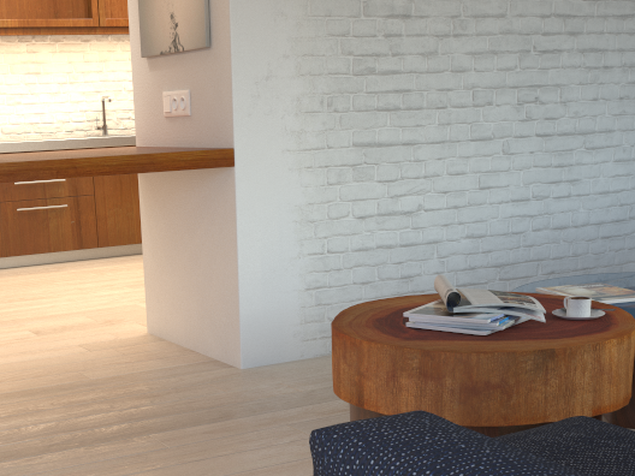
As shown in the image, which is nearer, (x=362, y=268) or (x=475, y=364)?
(x=475, y=364)

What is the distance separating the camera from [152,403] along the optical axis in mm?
3961

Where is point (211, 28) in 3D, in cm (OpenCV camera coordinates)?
(-44, -83, 447)

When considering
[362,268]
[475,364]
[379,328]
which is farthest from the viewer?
[362,268]

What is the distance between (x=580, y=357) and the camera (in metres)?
2.81

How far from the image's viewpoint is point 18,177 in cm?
390

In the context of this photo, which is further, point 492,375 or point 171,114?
point 171,114

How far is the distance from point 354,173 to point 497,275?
979mm

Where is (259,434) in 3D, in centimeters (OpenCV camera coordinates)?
(-19, 66, 354)

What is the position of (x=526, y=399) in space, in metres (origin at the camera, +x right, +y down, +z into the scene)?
(0.54, 0.42, 2.77)

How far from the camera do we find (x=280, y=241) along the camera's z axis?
4544 mm

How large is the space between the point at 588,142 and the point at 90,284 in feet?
10.7

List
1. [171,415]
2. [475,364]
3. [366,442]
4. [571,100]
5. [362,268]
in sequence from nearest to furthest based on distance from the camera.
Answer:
[366,442] < [475,364] < [171,415] < [362,268] < [571,100]

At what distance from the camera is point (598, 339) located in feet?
9.39

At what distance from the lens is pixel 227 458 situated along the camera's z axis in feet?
10.8

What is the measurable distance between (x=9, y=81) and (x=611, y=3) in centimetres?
474

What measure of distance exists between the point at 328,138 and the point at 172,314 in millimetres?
1135

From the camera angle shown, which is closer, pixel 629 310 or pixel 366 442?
pixel 366 442

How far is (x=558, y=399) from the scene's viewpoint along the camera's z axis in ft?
9.17

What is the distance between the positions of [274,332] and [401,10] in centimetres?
145

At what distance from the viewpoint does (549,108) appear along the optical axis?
5.28 m

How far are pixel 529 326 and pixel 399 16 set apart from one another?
209 centimetres

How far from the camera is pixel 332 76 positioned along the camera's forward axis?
4610 millimetres
